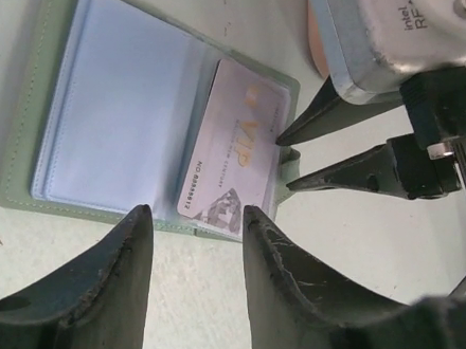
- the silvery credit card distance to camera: 24.4 cm
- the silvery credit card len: 8.9 cm
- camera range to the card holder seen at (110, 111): 21.3 cm
